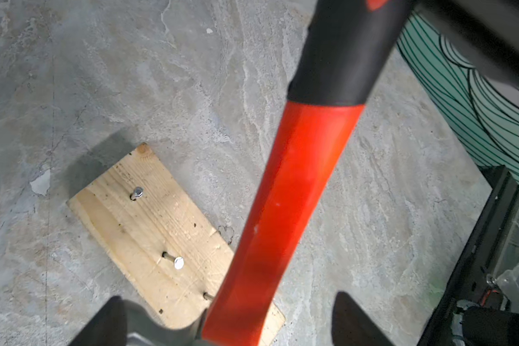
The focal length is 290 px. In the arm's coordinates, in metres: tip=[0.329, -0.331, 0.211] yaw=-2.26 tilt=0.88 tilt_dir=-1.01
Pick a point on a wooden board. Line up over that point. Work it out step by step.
Wooden board: pixel (149, 225)
Spot straight below the gripper: (223, 301)
Offset right in the image ≈ -0.009 m
Offset up in the image ≈ 0.035 m
Image right, in the arm's axes = (cos(yaw), sin(yaw)) = (cos(-2.26), sin(-2.26)) = (-0.636, -0.772)
Image up, in the arm's axes = (-sin(yaw), cos(yaw)) = (0.772, -0.636)
Move = offset right * image right + offset up * image up = -0.009 * (-0.636, -0.772) + 0.035 * (0.772, -0.636) = (0.033, -0.015) m
Target = tip + move = (0.329, -0.331) + (0.033, -0.015) = (0.362, -0.346) m
Distance to move = sqrt(0.033^2 + (-0.015)^2) = 0.036 m
Already lined up (within 0.02 m)? 0.036 >= 0.02, so no
